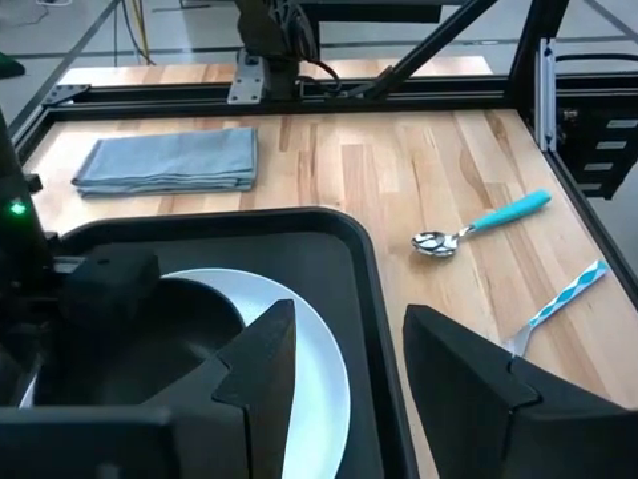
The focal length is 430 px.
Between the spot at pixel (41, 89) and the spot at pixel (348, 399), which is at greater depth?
The spot at pixel (41, 89).
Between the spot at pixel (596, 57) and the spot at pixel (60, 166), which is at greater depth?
The spot at pixel (596, 57).
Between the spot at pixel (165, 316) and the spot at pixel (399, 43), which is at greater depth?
The spot at pixel (399, 43).
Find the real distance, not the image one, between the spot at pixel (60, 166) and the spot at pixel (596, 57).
Roughly 86.0 centimeters.
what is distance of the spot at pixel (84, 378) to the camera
Roughly 32.1 centimeters.
